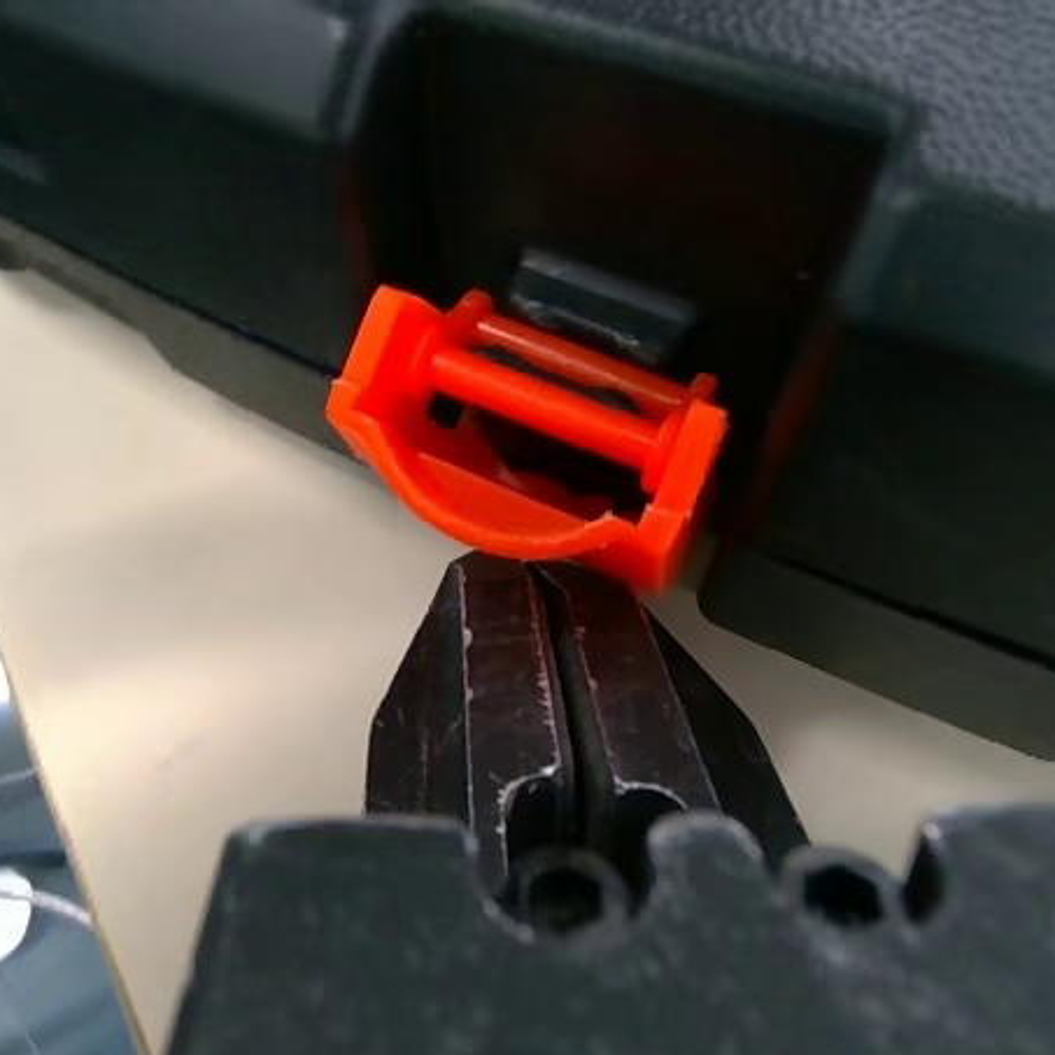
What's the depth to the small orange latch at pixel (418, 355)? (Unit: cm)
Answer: 7.1 centimetres
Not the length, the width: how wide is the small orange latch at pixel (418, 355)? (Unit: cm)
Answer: 1.7 centimetres
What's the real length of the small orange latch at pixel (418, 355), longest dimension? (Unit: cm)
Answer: 2.7 centimetres
